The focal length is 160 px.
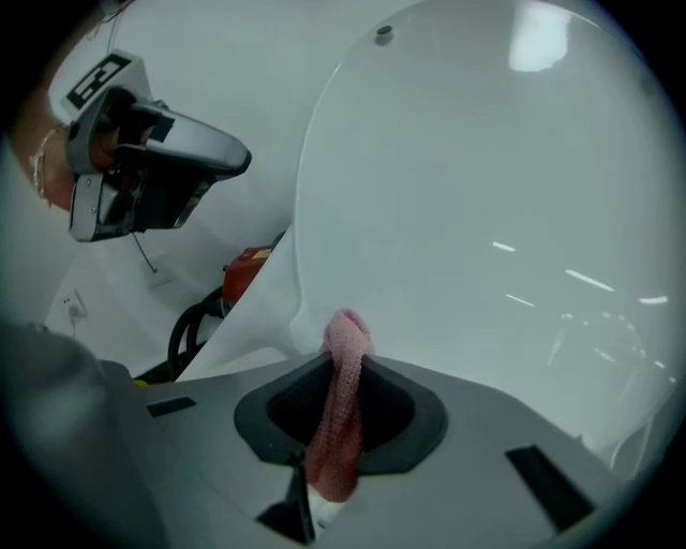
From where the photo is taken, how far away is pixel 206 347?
115mm

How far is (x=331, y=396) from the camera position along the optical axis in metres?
0.092

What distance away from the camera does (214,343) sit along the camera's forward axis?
119 millimetres

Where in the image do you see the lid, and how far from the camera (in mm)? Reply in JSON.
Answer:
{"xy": [482, 214], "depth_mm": 72}

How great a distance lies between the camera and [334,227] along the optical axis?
118 millimetres

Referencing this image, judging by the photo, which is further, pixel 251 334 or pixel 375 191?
pixel 251 334

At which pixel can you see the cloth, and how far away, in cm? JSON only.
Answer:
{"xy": [338, 413], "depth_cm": 8.6}

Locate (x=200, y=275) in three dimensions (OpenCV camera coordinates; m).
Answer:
(-0.477, 0.001, 0.439)

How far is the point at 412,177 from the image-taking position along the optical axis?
0.088m

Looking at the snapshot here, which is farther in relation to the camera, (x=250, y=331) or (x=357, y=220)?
(x=250, y=331)

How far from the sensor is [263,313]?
140 millimetres

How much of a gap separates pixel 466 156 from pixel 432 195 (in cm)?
3.4

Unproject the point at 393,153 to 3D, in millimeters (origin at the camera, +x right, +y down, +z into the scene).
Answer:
(33, -80, 90)

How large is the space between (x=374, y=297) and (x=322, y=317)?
54 mm

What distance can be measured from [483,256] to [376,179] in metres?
0.082

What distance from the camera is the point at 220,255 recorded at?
0.479 metres

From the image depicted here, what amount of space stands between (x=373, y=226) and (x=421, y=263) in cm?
3.9

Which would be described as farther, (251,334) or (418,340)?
(251,334)

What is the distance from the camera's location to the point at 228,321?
0.420 ft
